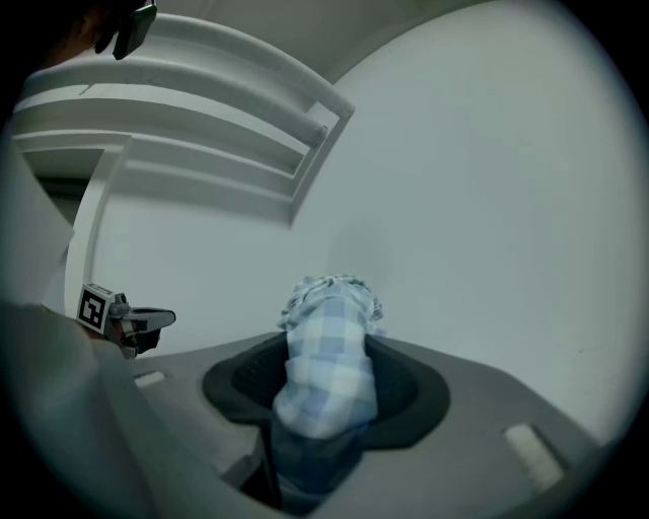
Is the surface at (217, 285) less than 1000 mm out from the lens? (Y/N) Y
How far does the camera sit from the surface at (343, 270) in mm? 531 mm or so.
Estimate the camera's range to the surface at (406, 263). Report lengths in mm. The camera is 367 mm from the surface at (406, 263).
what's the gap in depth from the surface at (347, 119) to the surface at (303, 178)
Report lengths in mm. My estimate is 244 mm.
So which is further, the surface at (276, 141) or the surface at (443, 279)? The surface at (276, 141) is more distant.
